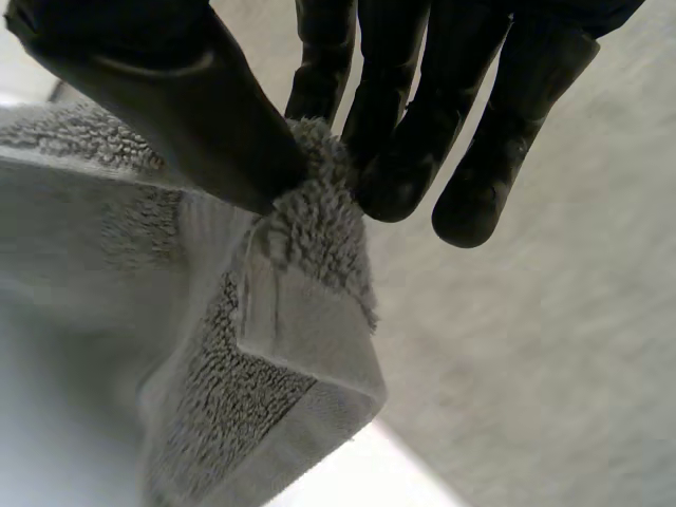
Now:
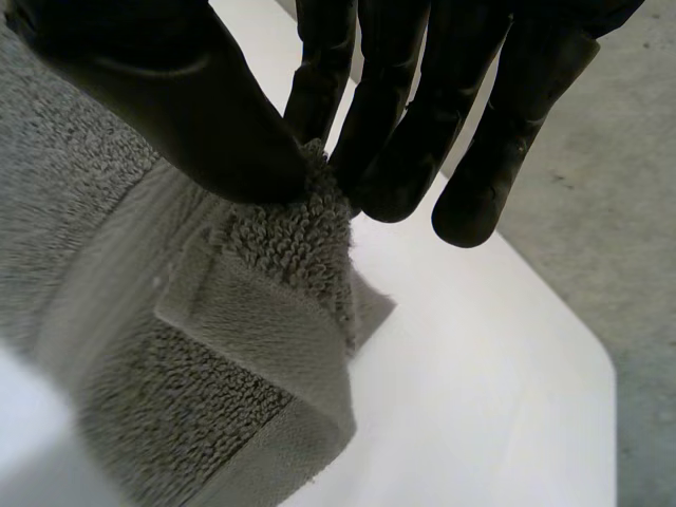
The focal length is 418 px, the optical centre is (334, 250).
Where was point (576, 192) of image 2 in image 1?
[461, 414]
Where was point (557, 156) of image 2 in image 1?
[441, 384]
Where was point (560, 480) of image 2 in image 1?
out of view
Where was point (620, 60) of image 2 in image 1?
[471, 314]
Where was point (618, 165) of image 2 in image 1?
[488, 391]
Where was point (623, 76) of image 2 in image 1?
[476, 325]
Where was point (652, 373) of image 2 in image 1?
out of view
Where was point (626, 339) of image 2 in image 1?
out of view
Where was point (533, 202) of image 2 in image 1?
[429, 423]
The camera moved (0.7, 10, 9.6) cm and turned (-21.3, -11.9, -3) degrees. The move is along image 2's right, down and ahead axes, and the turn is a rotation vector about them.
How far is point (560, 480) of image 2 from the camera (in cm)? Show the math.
In image 1: out of view, so can't triangulate
Depth ≈ 35.7 cm
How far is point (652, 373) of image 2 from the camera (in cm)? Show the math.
In image 1: out of view, so can't triangulate
Depth ≈ 55.7 cm
